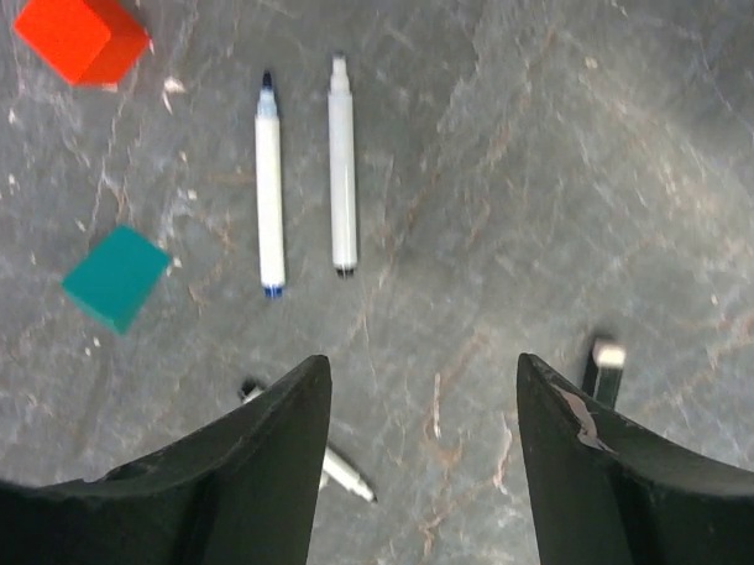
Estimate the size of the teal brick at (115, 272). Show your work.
Physical size: about 3.8 cm
Edge pixels: (88, 314), (141, 235)
Size in the image = sqrt((141 - 88)^2 + (314 - 235)^2) = 95 px
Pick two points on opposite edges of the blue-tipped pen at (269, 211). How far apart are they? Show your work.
Physical size: about 8.2 cm
Edge pixels: (265, 84), (272, 296)
Size in the image = sqrt((272 - 265)^2 + (296 - 84)^2) = 212 px
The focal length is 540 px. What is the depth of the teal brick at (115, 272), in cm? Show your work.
Distance from the camera = focal length * physical size / size in the image = 540 * 3.8 / 95 = 21.6 cm
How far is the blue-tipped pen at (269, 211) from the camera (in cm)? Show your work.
Distance from the camera = focal length * physical size / size in the image = 540 * 8.2 / 212 = 20.9 cm
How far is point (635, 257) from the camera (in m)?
0.216
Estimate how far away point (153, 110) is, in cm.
20.8
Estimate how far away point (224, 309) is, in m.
0.236
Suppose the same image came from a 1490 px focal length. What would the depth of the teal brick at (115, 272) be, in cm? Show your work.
Distance from the camera = focal length * physical size / size in the image = 1490 * 3.8 / 95 = 59.6 cm
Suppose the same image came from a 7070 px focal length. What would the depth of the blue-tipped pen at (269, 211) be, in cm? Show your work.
Distance from the camera = focal length * physical size / size in the image = 7070 * 8.2 / 212 = 273.5 cm
